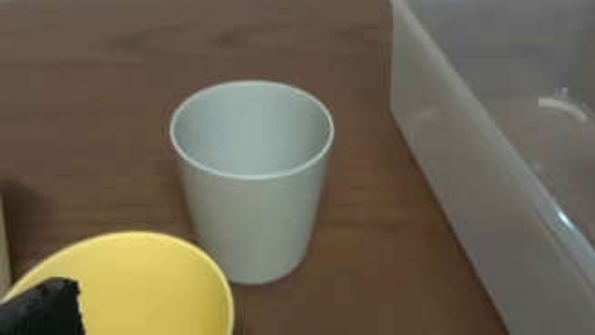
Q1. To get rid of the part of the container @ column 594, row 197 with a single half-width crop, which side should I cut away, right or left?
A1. Right.

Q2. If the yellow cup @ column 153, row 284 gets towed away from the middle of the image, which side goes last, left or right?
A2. Right.

